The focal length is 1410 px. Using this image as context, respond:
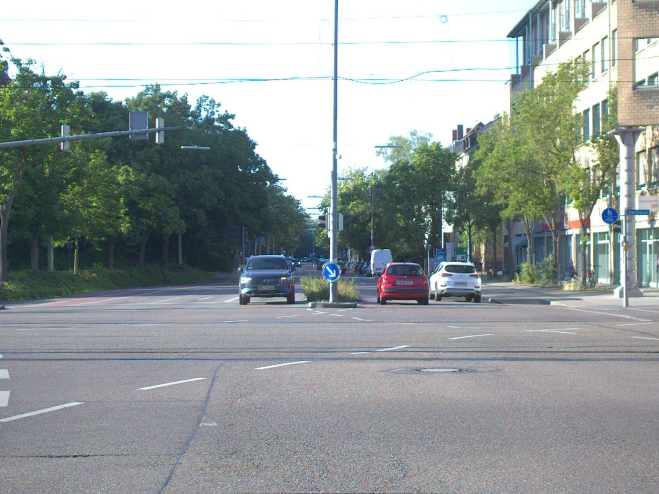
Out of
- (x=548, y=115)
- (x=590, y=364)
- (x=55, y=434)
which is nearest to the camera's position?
(x=55, y=434)

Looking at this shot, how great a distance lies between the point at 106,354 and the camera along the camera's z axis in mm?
20156

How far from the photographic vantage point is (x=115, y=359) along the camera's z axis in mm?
19202

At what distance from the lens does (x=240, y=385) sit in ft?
50.0

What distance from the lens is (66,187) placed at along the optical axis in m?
77.1

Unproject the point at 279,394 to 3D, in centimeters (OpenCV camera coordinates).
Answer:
(-50, 148, 1423)

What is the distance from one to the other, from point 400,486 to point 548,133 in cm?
6037

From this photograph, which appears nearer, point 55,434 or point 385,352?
point 55,434

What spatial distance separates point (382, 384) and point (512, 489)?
6.62 meters

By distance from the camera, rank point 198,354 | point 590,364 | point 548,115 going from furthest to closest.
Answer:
point 548,115 > point 198,354 > point 590,364

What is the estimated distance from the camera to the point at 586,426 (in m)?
11.5

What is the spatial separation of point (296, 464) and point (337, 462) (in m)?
0.29

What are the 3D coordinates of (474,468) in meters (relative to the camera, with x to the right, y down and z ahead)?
(0.95, 1.45, 9.28)

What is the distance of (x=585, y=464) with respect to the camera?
9486 mm

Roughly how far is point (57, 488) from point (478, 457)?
2.87 meters

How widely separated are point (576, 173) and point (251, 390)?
53376mm

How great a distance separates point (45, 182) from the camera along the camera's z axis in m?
76.7

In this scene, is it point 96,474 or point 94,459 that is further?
point 94,459

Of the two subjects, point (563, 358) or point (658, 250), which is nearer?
point (563, 358)

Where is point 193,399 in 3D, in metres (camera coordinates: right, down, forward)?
(-1.32, 1.47, 13.68)

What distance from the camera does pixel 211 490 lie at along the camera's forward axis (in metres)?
8.62

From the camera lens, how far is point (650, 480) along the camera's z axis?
8869 mm

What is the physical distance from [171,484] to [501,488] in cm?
206
